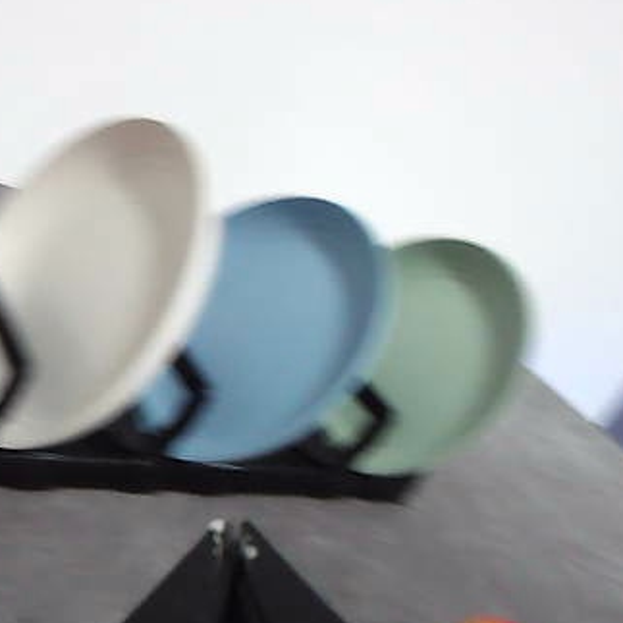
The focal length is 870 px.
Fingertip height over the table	23.0 cm
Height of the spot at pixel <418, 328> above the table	11.4 cm
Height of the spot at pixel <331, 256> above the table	15.5 cm
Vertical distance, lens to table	30.7 cm
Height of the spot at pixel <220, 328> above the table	8.0 cm
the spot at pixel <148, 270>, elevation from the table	12.8 cm
